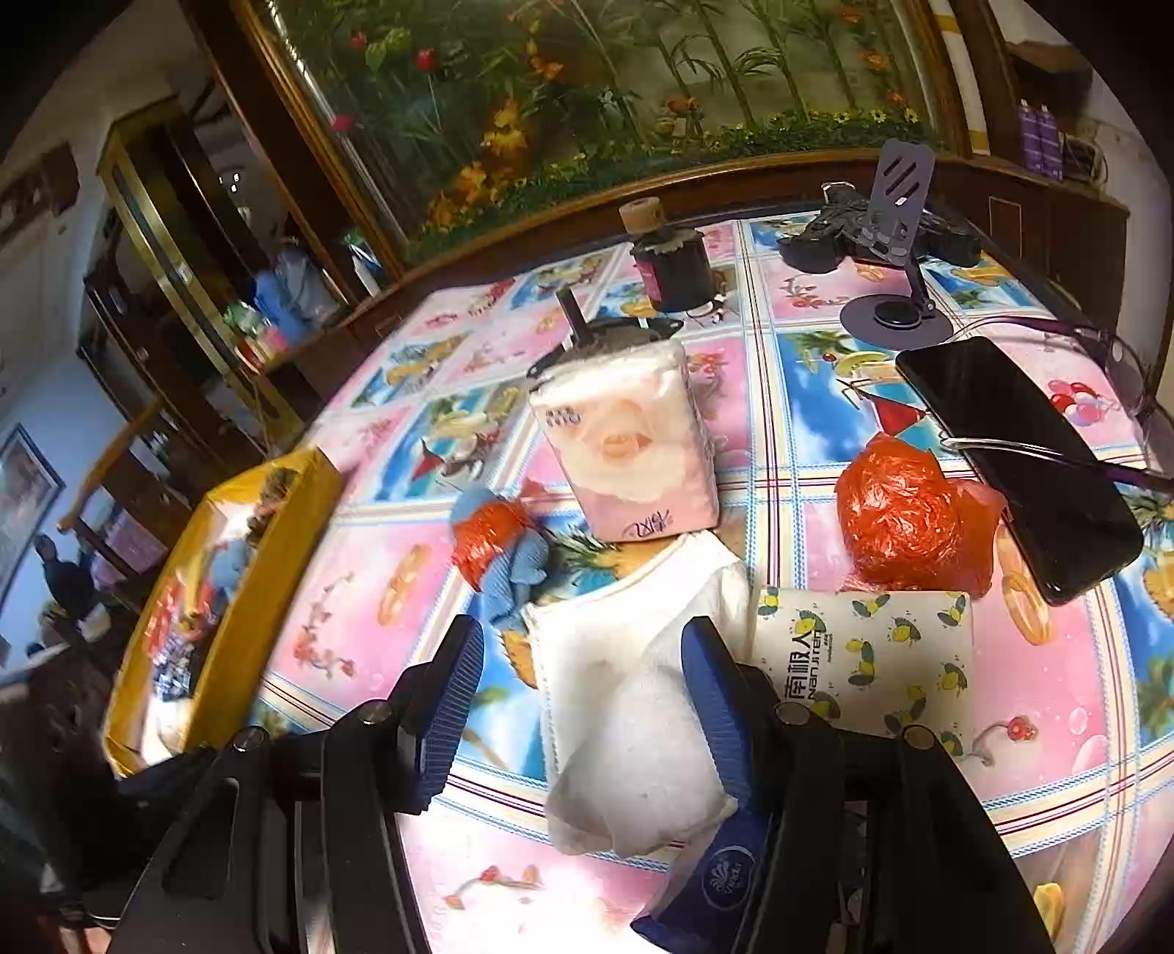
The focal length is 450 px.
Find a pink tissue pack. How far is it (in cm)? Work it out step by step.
Location: (621, 425)
Endpoints: (560, 466), (703, 427)
Size in the image = sqrt((703 - 560)^2 + (466 - 427)^2) = 148 px
Physical size: about 5.5 cm
Distance = focal length * physical size / size in the image = 450 * 5.5 / 148 = 16.7 cm
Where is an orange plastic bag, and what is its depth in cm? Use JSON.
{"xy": [915, 528], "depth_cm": 11.6}
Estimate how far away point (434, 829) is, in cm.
13.8
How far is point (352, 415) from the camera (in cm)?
46.0
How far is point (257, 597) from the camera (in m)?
0.250
